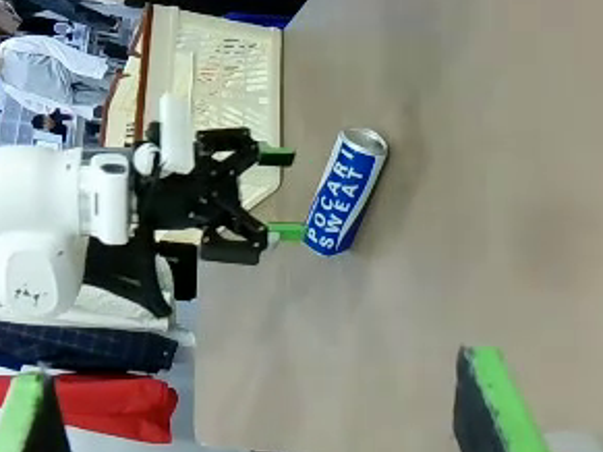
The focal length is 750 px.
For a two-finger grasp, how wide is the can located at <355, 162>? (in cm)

5.1

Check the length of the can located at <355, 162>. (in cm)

13.8

